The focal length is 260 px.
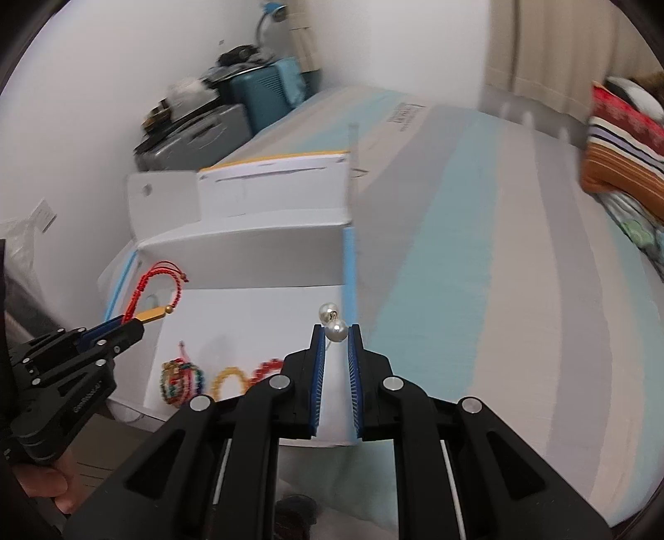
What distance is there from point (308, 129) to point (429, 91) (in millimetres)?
631

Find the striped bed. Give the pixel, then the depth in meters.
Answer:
(477, 270), 0.382 meters

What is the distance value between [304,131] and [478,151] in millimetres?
596

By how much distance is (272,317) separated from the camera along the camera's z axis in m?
0.358

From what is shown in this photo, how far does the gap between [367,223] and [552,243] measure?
0.418m

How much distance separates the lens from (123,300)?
273 mm

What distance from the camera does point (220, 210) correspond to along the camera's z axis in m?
0.518

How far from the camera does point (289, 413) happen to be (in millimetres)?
65

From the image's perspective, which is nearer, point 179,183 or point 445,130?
point 179,183

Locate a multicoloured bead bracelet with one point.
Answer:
(183,380)

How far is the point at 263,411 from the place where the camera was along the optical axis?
60 mm

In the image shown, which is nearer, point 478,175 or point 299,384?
point 299,384

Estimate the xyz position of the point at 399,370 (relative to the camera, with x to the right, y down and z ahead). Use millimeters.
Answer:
(76, 124, 297)

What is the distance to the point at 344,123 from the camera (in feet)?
2.712

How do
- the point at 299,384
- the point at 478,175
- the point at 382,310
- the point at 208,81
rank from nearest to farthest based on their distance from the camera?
the point at 299,384 → the point at 382,310 → the point at 478,175 → the point at 208,81

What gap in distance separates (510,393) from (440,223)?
0.330m

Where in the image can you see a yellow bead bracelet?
(228, 382)

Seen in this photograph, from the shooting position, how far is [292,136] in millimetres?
784

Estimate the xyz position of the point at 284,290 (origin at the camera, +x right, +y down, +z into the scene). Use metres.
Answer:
(-0.082, 0.030, 0.384)

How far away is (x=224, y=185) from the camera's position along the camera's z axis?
499 mm
